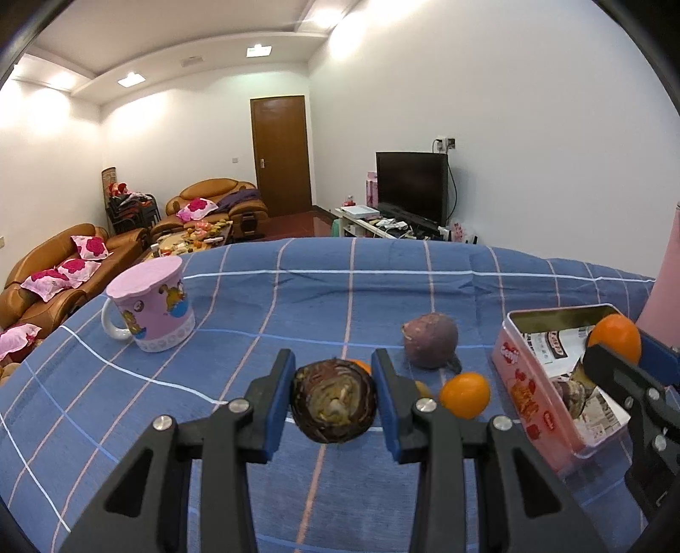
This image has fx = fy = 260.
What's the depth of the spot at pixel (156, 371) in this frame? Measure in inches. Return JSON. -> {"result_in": 8.4}
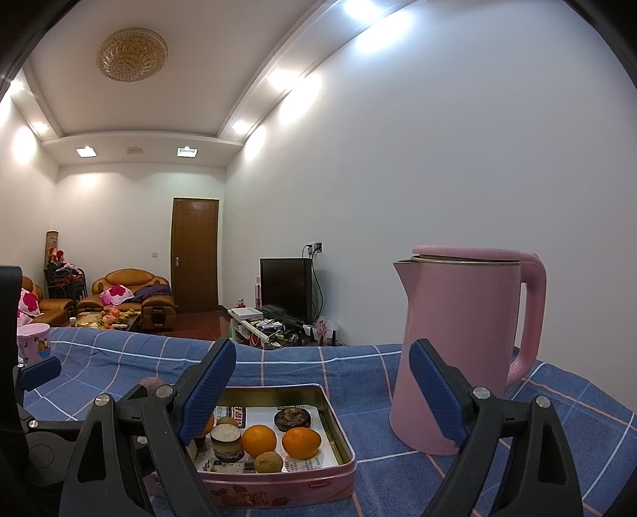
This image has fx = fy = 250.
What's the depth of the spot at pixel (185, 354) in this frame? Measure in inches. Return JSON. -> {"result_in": 14.0}
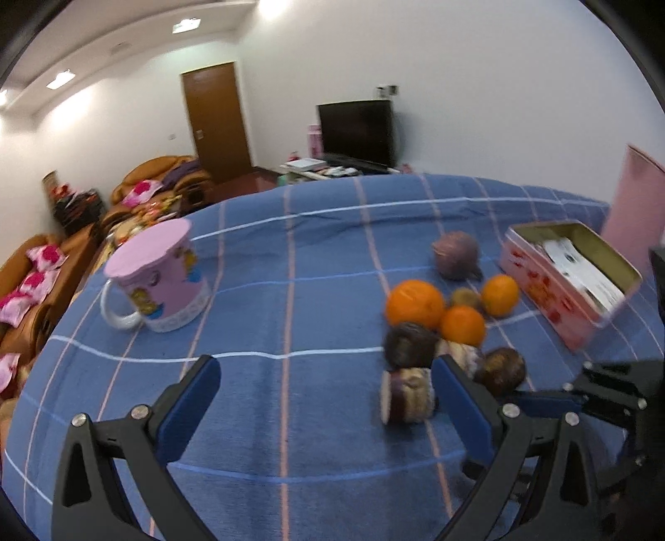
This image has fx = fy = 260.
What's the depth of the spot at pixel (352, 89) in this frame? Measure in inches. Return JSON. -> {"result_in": 59.2}
